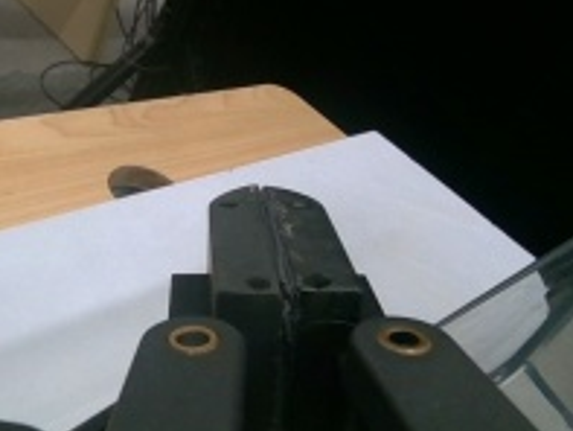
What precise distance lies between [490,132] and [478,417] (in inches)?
40.01

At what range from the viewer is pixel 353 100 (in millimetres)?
1205

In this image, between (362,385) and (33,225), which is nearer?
(362,385)

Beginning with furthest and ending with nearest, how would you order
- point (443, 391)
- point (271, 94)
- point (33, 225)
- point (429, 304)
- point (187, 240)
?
point (271, 94), point (429, 304), point (187, 240), point (33, 225), point (443, 391)

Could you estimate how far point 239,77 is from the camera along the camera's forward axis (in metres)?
1.416

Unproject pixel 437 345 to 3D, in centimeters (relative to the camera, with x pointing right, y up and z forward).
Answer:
(1.7, -1.5, 7.6)

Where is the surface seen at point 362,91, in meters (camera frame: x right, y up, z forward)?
(0.132, 0.224, 1.188)

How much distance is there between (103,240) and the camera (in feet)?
0.997

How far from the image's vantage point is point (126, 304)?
0.280 metres

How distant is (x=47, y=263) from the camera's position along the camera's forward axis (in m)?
0.275

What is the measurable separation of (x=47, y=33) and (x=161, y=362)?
2.028m

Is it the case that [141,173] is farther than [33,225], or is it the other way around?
[141,173]

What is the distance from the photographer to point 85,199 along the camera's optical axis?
35.6cm

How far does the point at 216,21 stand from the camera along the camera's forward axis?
1441mm

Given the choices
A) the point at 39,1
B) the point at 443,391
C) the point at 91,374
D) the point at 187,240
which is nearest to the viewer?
the point at 443,391

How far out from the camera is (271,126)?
524 millimetres

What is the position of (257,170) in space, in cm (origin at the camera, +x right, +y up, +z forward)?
(-2.1, 3.0, 42.5)

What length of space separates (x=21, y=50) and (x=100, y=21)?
241 mm

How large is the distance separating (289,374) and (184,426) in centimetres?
2.6

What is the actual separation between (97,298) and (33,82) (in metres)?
1.545

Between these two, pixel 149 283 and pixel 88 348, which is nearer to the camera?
pixel 88 348

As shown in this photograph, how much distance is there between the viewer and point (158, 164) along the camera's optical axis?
41.5cm

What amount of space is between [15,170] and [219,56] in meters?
1.155
